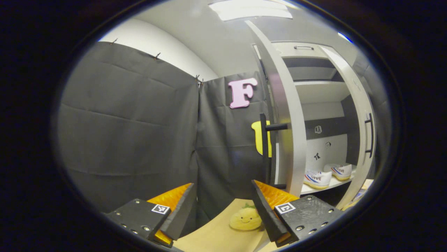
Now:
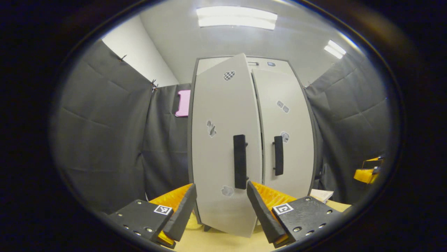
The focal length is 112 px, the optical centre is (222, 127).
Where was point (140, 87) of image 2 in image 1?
[186, 82]
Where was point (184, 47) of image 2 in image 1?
[217, 42]
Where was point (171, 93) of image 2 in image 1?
[220, 86]
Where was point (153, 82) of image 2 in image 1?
[196, 77]
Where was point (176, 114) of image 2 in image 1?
[231, 105]
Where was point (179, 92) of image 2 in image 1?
[230, 83]
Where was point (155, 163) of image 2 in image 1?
[212, 159]
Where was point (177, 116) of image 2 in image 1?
[232, 107]
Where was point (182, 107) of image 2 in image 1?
[236, 98]
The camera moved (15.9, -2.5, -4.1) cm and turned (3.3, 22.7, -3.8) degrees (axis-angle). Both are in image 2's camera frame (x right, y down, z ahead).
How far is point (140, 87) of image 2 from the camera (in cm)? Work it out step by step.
In image 1: (186, 82)
Lens distortion: too large to triangulate
Estimated depth ≈ 96.6 cm
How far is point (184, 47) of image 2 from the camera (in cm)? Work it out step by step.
In image 1: (217, 42)
Lens distortion: too large to triangulate
Estimated depth ≈ 184.4 cm
